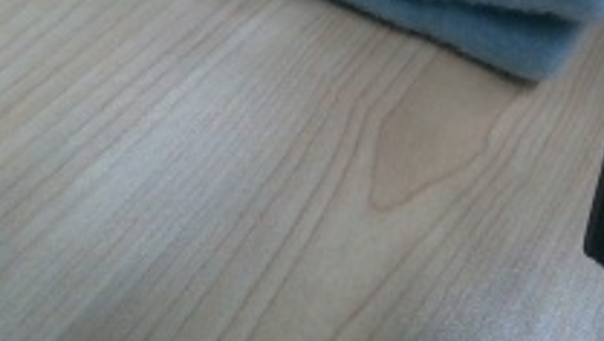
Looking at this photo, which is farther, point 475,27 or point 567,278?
point 475,27

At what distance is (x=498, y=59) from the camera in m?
0.16

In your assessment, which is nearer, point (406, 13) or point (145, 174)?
point (145, 174)

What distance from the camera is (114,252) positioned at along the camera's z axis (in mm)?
119

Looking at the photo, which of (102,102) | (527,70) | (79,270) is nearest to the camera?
(79,270)

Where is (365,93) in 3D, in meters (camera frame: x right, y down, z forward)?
(0.015, -0.019, 0.154)

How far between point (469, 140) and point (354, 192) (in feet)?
0.11

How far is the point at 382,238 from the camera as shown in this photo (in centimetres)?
13.2

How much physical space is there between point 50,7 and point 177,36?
35 mm

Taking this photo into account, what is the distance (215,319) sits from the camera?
0.12 metres

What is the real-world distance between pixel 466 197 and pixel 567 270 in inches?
0.92

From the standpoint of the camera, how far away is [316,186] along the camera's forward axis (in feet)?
0.45

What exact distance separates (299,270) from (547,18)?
85 mm

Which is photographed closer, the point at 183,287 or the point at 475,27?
the point at 183,287

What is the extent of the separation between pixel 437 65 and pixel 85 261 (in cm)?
9.9

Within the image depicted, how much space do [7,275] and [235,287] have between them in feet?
0.14

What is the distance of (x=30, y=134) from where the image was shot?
0.13 metres

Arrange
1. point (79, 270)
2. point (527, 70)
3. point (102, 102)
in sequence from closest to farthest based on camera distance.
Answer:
point (79, 270) → point (102, 102) → point (527, 70)

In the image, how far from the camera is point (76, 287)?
0.11 metres

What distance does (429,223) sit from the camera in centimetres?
13.6

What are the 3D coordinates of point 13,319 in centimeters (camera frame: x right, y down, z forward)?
(-5.2, 2.7, 10.9)

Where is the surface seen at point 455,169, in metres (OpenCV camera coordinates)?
(0.034, -0.001, 0.146)

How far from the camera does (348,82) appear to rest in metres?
0.15
